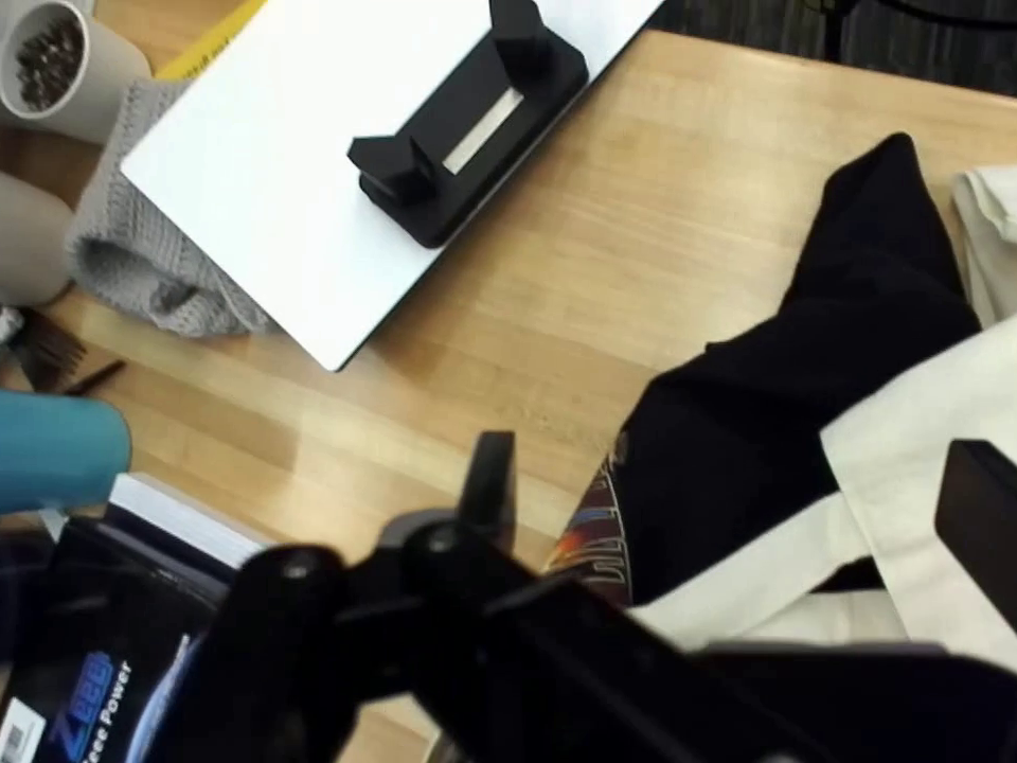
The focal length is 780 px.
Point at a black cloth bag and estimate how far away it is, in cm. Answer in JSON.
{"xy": [728, 456], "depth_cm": 34.2}
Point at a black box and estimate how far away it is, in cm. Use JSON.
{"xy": [70, 646], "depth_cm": 44.0}
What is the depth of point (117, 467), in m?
0.506
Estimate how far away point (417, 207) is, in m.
0.422
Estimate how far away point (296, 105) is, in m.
0.455
